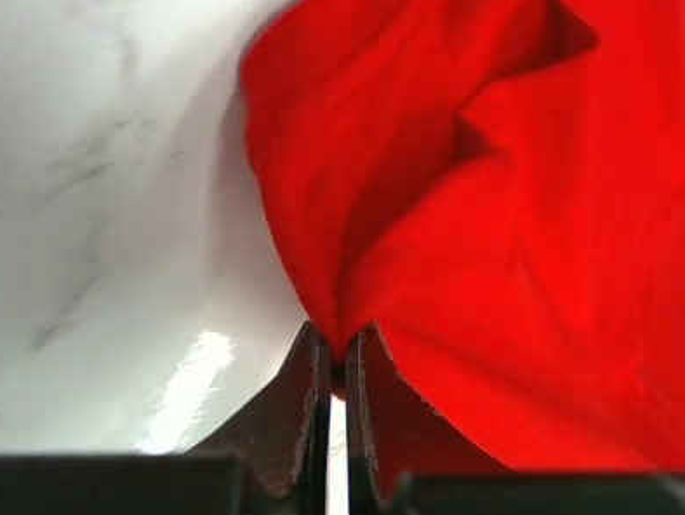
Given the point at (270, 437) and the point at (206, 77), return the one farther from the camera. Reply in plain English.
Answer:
That would be the point at (206, 77).
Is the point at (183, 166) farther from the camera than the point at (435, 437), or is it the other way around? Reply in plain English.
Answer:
The point at (183, 166) is more distant.
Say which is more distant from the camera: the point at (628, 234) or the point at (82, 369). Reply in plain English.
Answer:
It would be the point at (628, 234).
